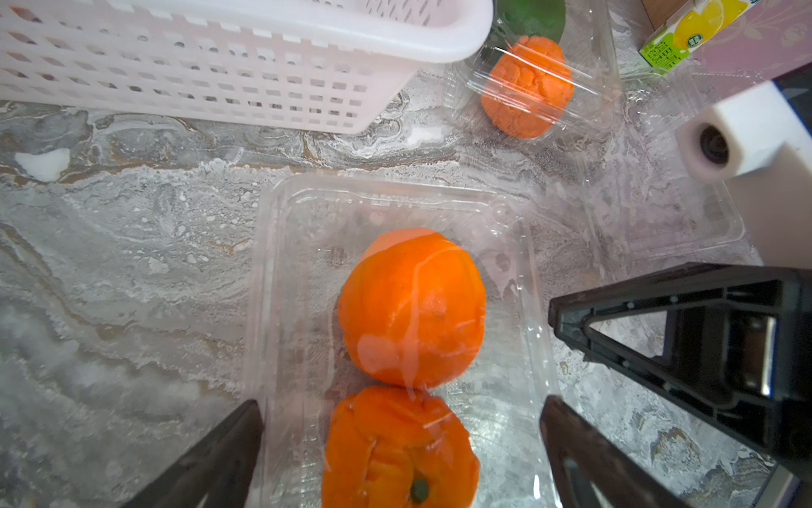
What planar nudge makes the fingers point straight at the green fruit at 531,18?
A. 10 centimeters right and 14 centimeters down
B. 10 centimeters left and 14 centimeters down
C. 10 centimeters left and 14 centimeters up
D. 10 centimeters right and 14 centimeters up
D
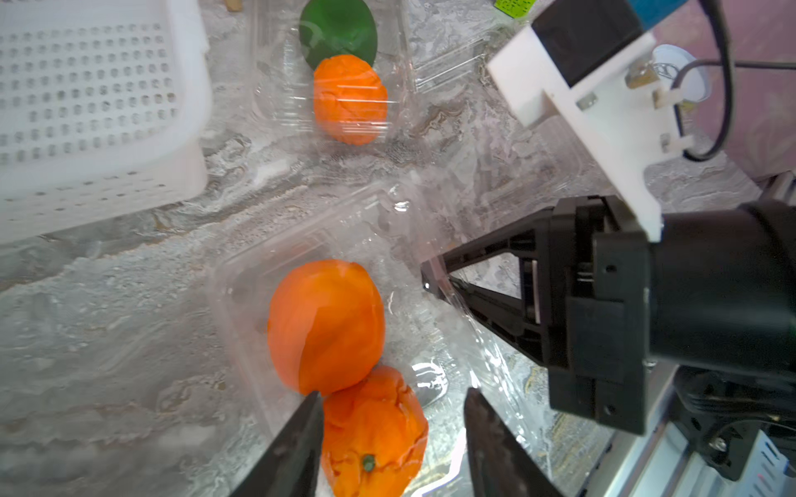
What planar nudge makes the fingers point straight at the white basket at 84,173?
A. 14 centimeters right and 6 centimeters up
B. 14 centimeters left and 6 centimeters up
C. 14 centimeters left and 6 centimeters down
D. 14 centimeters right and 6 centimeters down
B
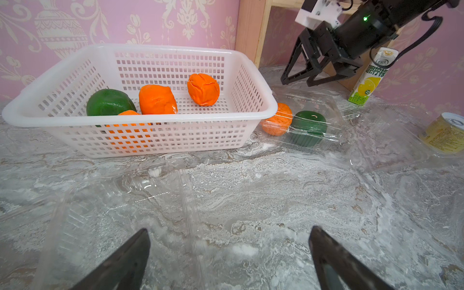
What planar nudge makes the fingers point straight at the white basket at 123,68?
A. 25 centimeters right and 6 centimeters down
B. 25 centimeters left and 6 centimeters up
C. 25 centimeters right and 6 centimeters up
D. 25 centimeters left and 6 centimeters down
B
